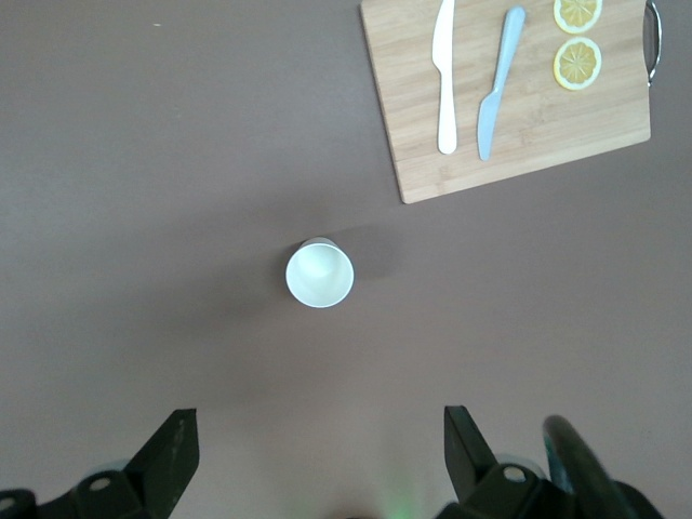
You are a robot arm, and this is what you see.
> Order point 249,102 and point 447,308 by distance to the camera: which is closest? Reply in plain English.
Point 249,102 is nearer the lens.
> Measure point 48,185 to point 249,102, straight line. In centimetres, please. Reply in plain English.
It's about 27 centimeters.
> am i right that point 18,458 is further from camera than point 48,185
Yes.
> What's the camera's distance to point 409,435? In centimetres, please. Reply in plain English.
Its depth is about 64 centimeters.
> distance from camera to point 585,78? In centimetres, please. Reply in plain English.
Maybe 52 centimeters.
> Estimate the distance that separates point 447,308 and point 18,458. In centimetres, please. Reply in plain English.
About 65 centimeters.
